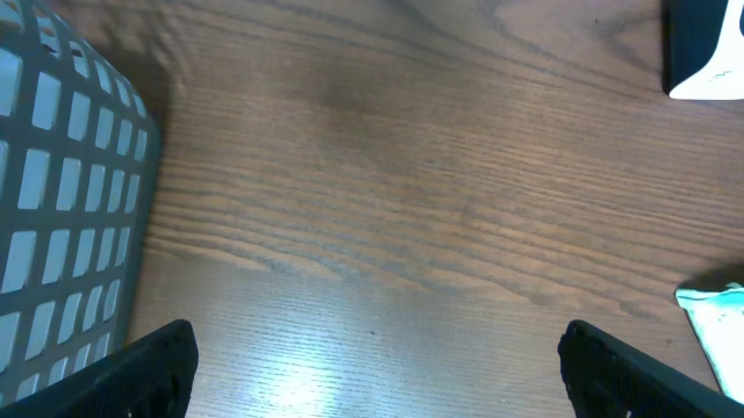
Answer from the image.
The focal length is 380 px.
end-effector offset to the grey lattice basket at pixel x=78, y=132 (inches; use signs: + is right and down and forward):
-5.8, -1.0, 4.5
